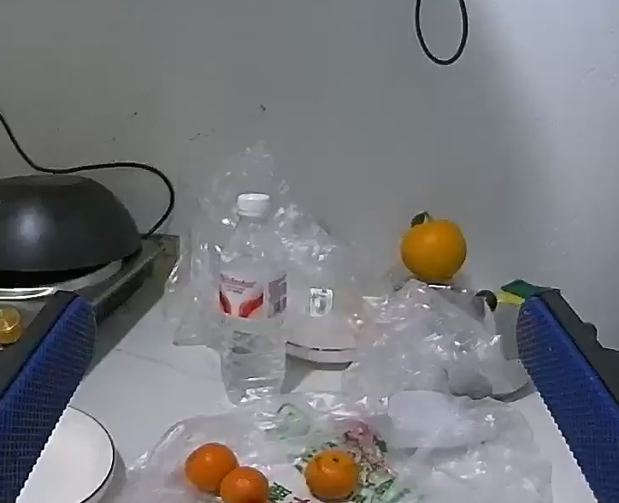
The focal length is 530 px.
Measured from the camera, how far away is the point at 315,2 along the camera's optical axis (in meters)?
0.760

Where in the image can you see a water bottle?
[254,296]

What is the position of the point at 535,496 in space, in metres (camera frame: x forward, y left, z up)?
(0.375, -0.182, -0.212)

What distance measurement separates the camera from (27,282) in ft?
1.980

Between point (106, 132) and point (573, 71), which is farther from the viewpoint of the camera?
point (106, 132)

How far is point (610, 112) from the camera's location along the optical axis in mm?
744

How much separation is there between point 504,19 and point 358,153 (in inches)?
12.59

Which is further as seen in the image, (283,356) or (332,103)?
(332,103)

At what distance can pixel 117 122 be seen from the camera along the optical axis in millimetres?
860

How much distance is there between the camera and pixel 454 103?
0.777 m

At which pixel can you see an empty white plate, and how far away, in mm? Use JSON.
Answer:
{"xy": [74, 471], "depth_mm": 409}

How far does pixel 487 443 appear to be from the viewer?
0.429 meters

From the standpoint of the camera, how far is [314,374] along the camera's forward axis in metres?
0.622

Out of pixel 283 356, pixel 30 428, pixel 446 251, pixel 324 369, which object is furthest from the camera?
pixel 446 251

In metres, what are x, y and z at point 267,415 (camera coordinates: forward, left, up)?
(0.481, 0.039, -0.156)

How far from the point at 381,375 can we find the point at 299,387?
0.149m

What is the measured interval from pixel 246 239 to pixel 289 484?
0.784 ft

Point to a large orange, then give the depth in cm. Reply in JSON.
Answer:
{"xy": [433, 246], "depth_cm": 72.9}

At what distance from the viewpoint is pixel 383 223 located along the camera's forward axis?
2.782ft

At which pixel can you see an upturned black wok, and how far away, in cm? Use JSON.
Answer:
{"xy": [49, 223], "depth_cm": 64.9}

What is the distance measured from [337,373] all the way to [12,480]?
1.874 feet
